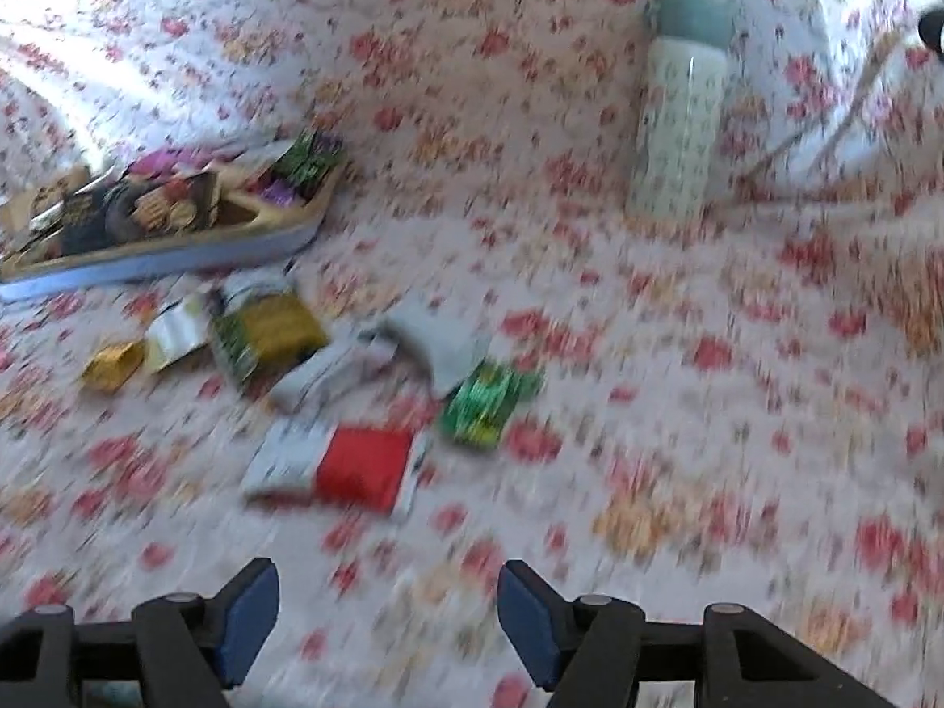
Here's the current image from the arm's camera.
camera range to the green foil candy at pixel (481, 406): 27.1 cm
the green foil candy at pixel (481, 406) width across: 2.6 cm
